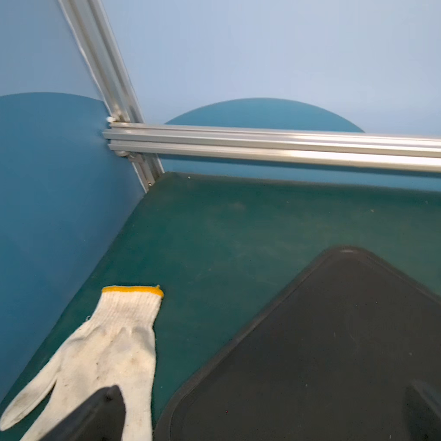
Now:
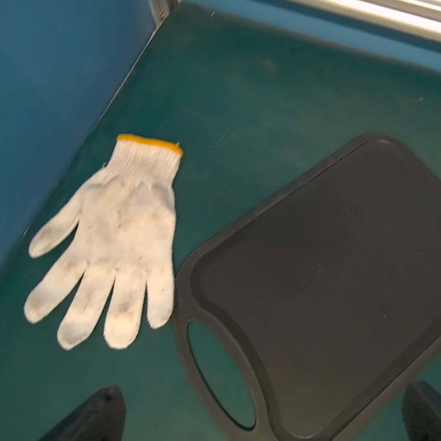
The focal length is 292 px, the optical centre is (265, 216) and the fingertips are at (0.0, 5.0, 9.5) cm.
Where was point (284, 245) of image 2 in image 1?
[269, 370]
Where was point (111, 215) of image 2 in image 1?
[90, 368]
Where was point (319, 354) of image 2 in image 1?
out of view
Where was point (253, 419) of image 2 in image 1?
out of view
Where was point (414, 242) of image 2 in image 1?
[400, 343]
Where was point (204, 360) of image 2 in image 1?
out of view
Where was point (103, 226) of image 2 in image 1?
[80, 381]
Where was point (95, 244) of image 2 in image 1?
[70, 403]
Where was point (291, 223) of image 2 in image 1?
[274, 344]
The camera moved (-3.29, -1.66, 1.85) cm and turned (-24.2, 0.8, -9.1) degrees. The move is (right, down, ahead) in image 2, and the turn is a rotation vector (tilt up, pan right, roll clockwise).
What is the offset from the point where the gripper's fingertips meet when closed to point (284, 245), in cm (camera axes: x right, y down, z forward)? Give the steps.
Match in image 1: (269, 370)
Lens distortion: small
Without the rotation = (269, 370) rotated by (24.2, -0.8, 9.1) degrees = (252, 233)
Parallax in x = 252 - 284 = -32 px
Pixels from centre = 252 - 265 = -13 px
Depth = (focal length * move right - pixels from centre * move ahead) / parallax = (292 * (-3.29) - (-13) * 1.85) / (-32) = (-960.68 - (-24.05)) / (-32) = -936.63 / (-32) = 29.3 cm
Right of the camera = (x - centre x) * depth / focal length = (284 - 265) * 29.3 / 292 = 1.9 cm
Down from the camera = (y - centre y) * depth / focal length = (245 - 216) * 29.3 / 292 = 2.9 cm
From the fingertips = (right, down, depth) - fingertips = (1.9, 2.9, 29.3) - (0.0, 5.0, 9.5) = (1.9, -2.1, 19.8) cm
Between the fingers? no
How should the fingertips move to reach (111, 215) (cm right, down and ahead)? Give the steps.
Match in image 1: (90, 368)
Lens distortion: small, but non-square pixels can throw off triangulation
Depth by eye ~ 29.3 cm
Right of the camera = (x - centre x) * depth / focal length = (111 - 265) * 29.3 / 292 = -15.5 cm
Down from the camera = (y - centre y) * depth / focal length = (215 - 216) * 29.3 / 292 = -0.1 cm
From the fingertips = (right, down, depth) - fingertips = (-15.5, -0.1, 29.3) - (0.0, 5.0, 9.5) = (-15.5, -5.1, 19.8) cm
Between the fingers? no
